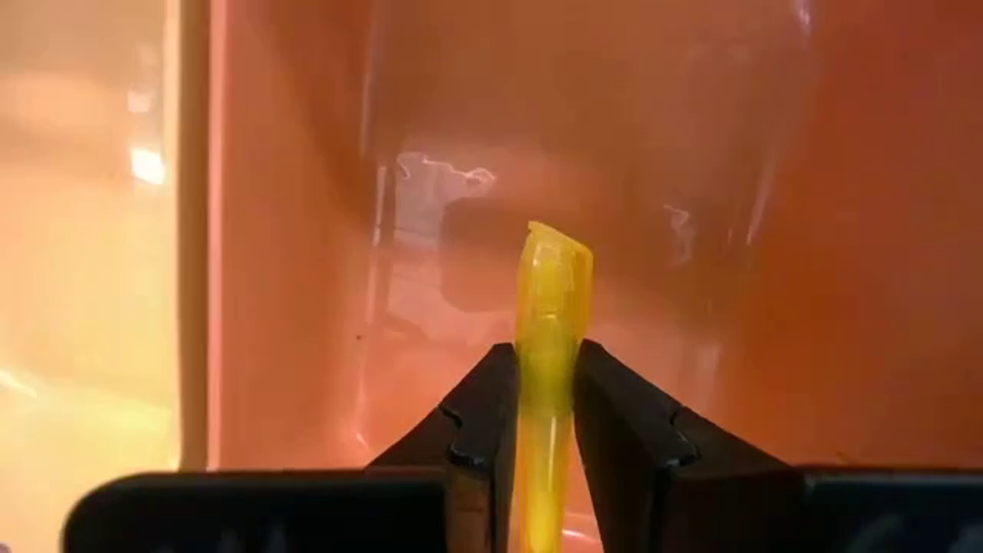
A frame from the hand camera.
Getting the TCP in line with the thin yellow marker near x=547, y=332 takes 0.000 m right and 0.009 m up.
